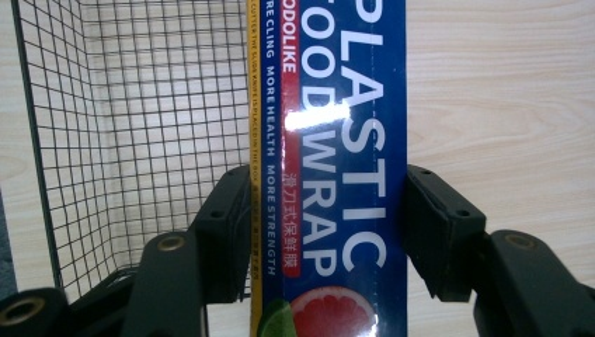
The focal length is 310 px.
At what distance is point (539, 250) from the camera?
0.062 m

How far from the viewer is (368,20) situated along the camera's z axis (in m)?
0.089

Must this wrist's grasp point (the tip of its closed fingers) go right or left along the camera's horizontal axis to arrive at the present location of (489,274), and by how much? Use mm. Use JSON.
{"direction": "right", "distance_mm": 31}

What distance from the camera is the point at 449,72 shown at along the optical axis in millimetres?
290

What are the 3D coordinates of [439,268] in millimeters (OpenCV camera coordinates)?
(34, 24, 72)

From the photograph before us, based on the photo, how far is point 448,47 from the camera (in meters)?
0.288

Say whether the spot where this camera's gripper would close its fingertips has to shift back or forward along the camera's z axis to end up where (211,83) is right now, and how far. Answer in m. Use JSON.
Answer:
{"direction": "forward", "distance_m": 0.150}

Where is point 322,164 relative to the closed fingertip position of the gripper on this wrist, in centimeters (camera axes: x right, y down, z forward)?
(-0.3, -0.8, -3.2)

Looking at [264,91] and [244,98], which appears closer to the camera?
[264,91]

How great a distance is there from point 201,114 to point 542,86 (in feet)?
1.094

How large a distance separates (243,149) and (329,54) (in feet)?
0.643

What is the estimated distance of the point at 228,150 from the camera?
0.886 feet

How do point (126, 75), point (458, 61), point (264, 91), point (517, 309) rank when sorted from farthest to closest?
1. point (458, 61)
2. point (126, 75)
3. point (264, 91)
4. point (517, 309)

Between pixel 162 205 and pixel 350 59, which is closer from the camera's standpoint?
pixel 350 59

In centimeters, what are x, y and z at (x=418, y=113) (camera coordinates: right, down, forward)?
(11.5, -5.3, 28.9)

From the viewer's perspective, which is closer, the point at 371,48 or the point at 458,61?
the point at 371,48

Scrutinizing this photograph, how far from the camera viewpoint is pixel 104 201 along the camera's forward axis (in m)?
0.259

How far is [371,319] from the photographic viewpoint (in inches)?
3.18

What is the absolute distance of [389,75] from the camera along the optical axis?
3.51 inches

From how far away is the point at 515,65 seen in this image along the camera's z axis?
11.72 inches

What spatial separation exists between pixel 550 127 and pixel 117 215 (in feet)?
1.393

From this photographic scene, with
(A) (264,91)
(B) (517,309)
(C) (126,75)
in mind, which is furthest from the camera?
(C) (126,75)

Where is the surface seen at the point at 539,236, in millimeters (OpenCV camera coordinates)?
(252, 71, 315)

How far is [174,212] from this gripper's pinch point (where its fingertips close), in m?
0.197

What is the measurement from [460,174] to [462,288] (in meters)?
0.258

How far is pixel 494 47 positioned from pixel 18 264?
18.61 inches

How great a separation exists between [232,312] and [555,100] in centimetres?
38.1
